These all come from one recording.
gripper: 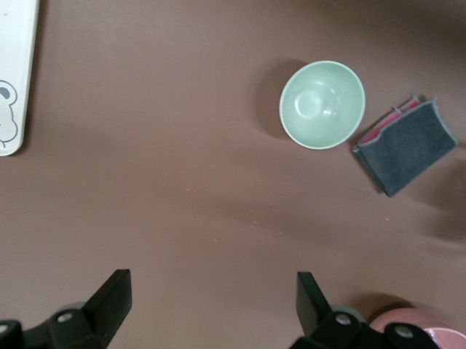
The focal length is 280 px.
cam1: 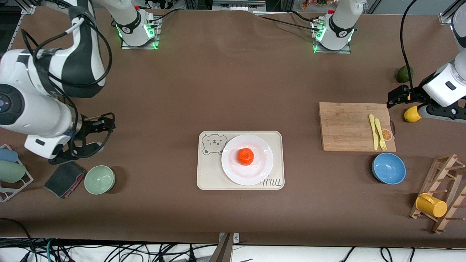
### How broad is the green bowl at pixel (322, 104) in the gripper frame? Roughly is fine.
0.12 m

